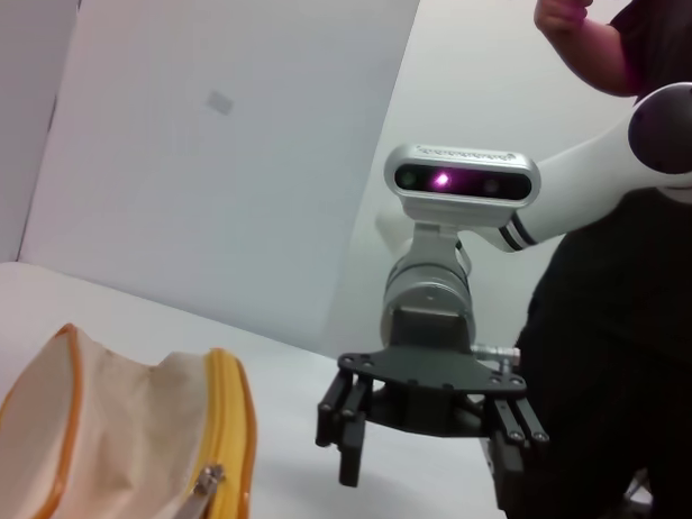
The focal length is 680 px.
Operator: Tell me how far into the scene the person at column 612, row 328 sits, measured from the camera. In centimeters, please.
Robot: 78.9 centimeters.
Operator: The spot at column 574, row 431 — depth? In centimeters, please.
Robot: 82.9 centimeters.
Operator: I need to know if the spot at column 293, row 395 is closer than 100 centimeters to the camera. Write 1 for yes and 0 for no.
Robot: 1
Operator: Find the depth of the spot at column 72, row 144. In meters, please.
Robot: 0.876 meters.
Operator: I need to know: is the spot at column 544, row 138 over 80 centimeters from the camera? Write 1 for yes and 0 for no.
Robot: 1
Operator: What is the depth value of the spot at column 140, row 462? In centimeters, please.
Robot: 25.5 centimeters.
